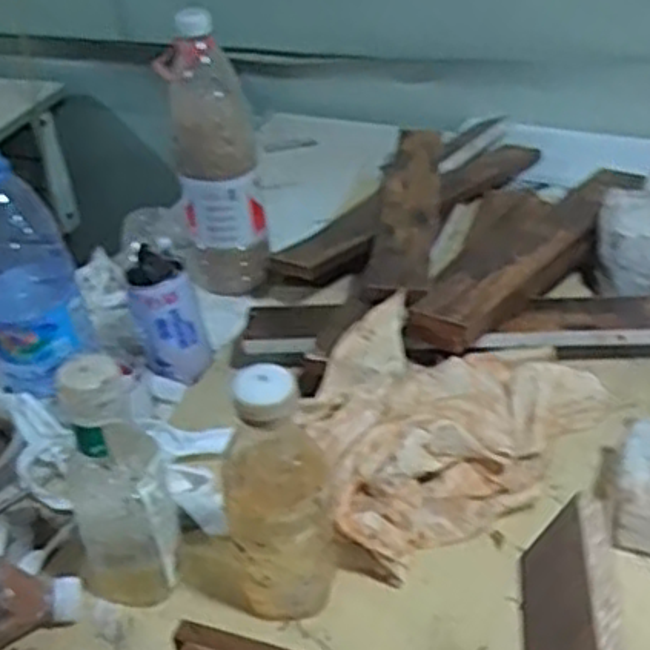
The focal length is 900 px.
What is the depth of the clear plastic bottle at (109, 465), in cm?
64.3
